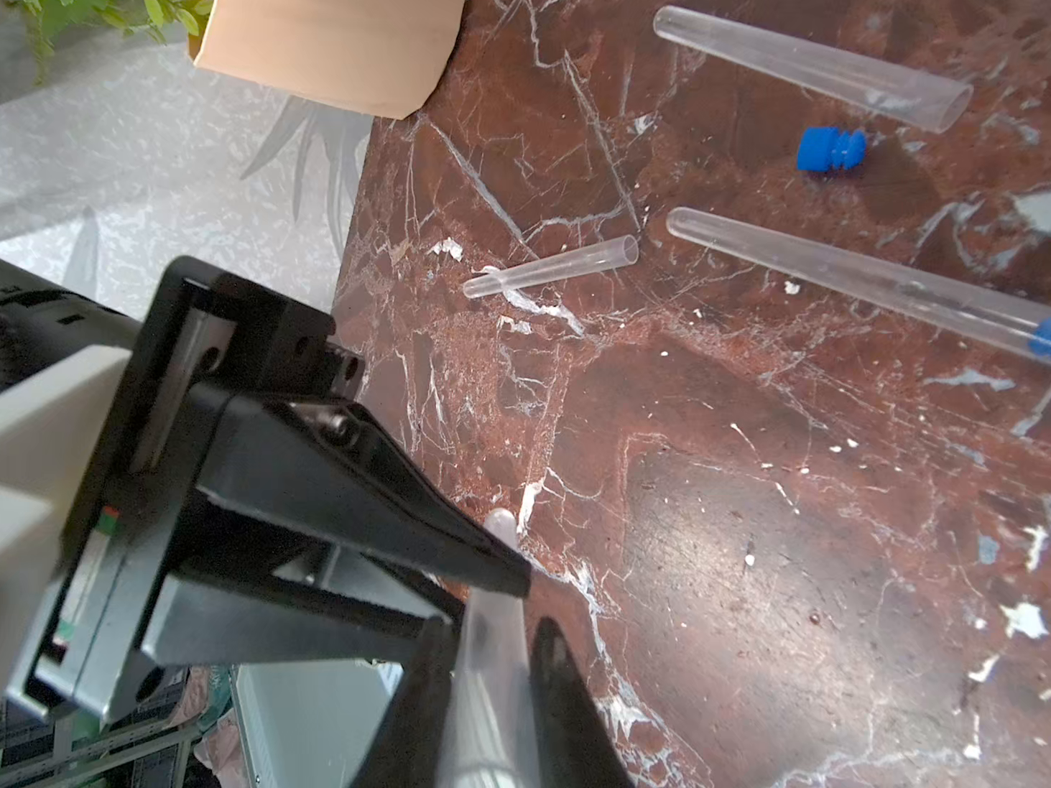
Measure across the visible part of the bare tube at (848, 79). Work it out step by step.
Real size ≈ 14.8 cm
Opposite edges: (654, 25), (962, 111)
Apparent size = sqrt((962 - 654)^2 + (111 - 25)^2) = 320 px
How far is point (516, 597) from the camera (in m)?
0.12
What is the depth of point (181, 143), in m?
0.52
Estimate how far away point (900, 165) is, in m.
0.18
